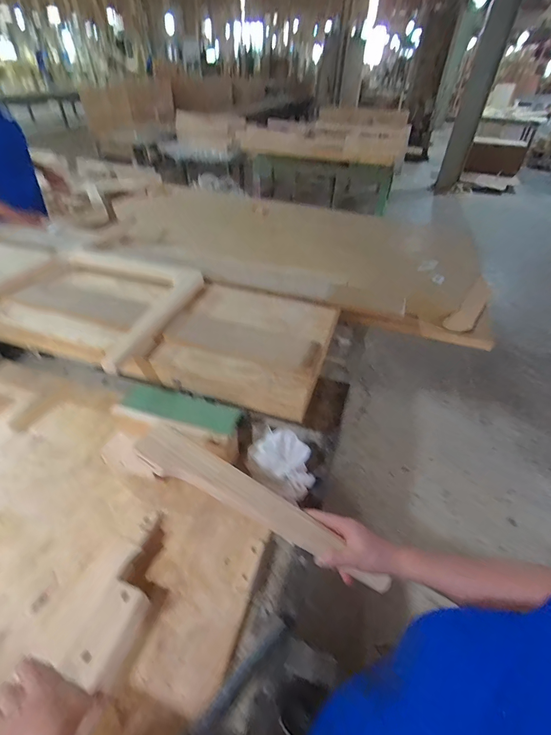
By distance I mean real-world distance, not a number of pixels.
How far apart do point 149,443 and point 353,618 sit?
1.035m

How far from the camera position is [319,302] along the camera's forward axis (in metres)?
0.953

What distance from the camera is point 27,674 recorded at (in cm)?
44.1

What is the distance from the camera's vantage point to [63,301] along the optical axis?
2.905 ft

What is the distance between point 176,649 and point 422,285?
1652 mm

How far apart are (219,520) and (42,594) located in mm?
300

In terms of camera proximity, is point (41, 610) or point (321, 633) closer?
point (41, 610)

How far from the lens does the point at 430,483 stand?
5.093 feet

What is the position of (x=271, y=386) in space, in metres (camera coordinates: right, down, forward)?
(-0.009, 0.040, 0.726)

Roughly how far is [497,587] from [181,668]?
1.467 feet

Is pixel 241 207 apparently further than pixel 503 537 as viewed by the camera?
Yes

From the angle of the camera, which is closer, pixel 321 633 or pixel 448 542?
pixel 321 633

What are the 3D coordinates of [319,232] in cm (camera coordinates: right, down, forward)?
(21.1, -64.4, 165.8)

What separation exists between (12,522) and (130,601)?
1.035ft

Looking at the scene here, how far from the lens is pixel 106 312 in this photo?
88.7 centimetres

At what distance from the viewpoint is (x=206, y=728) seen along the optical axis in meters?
0.461

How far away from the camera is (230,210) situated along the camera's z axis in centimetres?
183.3

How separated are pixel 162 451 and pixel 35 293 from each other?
65.8cm

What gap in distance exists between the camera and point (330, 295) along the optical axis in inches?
42.45

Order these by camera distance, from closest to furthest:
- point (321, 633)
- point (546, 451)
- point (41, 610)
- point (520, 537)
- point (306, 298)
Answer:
point (41, 610) → point (306, 298) → point (321, 633) → point (520, 537) → point (546, 451)

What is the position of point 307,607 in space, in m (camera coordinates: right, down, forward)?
(0.104, 0.795, 1.151)

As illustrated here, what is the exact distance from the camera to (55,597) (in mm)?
563

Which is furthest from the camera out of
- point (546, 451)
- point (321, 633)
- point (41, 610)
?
point (546, 451)
